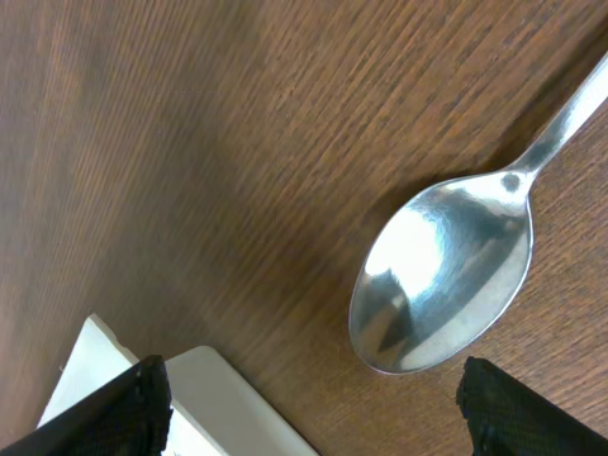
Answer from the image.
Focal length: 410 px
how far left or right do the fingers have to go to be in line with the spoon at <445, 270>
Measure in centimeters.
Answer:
right 3.7 centimeters
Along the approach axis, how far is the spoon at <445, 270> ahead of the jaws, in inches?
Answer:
1.1 inches
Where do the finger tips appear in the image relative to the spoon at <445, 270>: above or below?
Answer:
below
